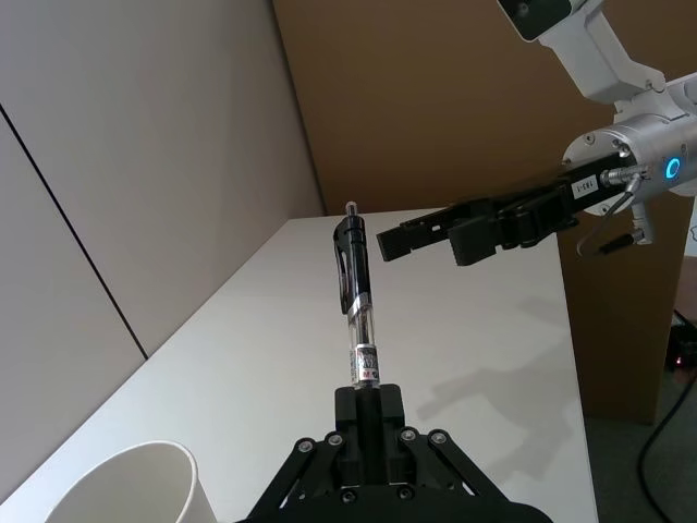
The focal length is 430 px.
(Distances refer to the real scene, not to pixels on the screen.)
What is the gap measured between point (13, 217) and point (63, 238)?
0.05 meters

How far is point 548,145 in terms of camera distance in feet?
2.47

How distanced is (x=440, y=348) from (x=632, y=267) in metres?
0.55

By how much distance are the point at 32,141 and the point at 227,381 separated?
326mm

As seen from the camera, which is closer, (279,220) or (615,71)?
(615,71)

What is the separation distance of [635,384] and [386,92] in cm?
81.6

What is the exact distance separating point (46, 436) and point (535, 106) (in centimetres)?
82.4

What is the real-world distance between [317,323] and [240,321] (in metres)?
0.12

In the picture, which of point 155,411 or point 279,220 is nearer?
point 155,411

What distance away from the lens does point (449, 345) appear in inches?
18.40

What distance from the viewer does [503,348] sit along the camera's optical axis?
1.472 ft

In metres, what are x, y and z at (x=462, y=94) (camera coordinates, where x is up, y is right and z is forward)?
(0.286, 0.200, 0.761)

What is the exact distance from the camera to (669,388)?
1.07 meters

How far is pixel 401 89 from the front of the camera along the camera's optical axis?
0.80 metres

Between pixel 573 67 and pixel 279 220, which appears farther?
pixel 279 220

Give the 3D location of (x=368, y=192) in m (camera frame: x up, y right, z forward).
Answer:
(0.135, 0.040, 0.926)

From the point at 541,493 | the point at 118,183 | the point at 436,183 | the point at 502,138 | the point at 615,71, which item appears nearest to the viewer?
the point at 615,71

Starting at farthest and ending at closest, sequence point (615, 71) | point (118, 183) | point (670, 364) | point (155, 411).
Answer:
point (670, 364) > point (118, 183) > point (155, 411) > point (615, 71)

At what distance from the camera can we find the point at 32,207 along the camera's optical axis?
436 millimetres

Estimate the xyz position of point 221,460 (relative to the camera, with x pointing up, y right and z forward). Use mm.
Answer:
(-187, -117, 389)

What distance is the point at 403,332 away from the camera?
1.648 ft

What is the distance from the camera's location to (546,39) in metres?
0.29

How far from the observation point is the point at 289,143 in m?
0.91
